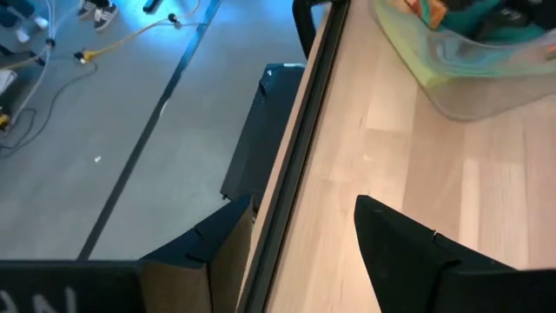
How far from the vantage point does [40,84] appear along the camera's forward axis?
2323mm

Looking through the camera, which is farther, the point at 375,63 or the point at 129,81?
the point at 129,81

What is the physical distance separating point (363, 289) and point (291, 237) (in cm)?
7.8

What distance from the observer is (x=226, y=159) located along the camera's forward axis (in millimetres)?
1445

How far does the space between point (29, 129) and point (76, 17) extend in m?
1.282

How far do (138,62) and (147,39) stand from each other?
230 millimetres

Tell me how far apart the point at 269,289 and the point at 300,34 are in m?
0.369

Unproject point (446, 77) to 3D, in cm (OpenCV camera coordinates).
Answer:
(17.8, -8.7, 29.8)

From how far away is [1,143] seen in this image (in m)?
2.113

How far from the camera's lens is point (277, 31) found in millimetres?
1777

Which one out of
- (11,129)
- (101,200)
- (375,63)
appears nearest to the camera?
(375,63)

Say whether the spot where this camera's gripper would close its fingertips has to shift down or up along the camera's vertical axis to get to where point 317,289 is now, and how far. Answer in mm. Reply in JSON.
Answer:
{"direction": "down", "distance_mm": 96}

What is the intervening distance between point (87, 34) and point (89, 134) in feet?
3.979

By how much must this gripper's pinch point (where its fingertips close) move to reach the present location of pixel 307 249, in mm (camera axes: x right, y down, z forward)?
(15, 65, 156)

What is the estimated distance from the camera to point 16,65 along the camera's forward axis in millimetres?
2381

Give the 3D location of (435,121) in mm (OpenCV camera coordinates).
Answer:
(157, -39, 283)

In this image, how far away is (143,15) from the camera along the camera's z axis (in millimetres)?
2327

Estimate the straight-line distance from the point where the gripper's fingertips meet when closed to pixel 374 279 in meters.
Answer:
0.035

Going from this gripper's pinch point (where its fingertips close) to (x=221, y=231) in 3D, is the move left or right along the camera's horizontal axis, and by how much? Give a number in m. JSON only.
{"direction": "left", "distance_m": 0.025}

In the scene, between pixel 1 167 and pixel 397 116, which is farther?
pixel 1 167

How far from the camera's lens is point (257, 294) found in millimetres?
249

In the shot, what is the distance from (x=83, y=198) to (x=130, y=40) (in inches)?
52.43

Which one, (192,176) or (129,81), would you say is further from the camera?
(129,81)

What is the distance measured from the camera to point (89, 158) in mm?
1744

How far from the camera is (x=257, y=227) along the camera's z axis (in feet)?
0.895

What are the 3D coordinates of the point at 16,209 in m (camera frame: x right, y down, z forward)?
(-1.636, 0.313, 1.729)

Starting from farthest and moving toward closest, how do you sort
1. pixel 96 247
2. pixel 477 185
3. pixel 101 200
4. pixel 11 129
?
pixel 11 129 > pixel 101 200 > pixel 96 247 > pixel 477 185
